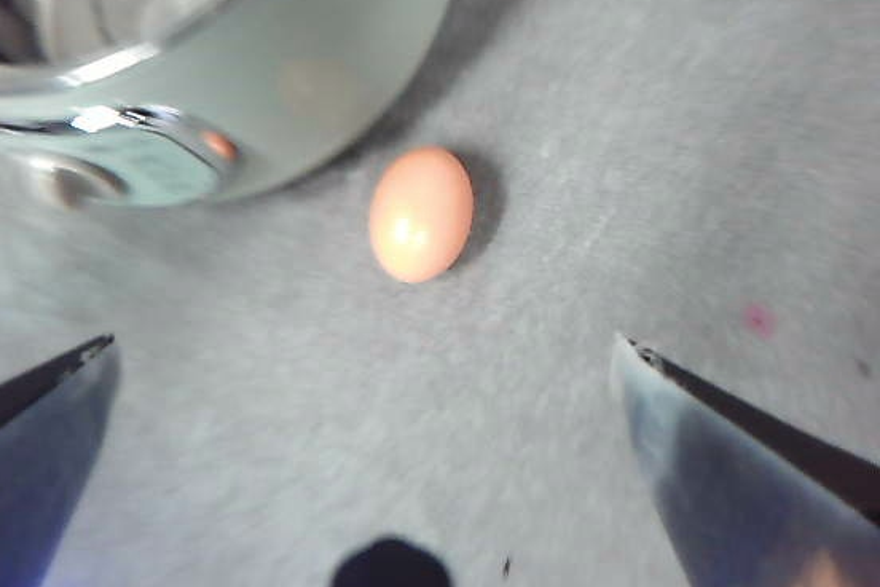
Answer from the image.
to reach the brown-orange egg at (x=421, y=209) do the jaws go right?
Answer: Yep.
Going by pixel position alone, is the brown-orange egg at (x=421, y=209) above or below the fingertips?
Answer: Above.
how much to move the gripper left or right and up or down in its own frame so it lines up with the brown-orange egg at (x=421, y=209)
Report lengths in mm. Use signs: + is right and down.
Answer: [16, 31]
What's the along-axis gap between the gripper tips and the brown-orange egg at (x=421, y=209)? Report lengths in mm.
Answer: 158
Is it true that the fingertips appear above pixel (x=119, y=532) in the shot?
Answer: Yep.
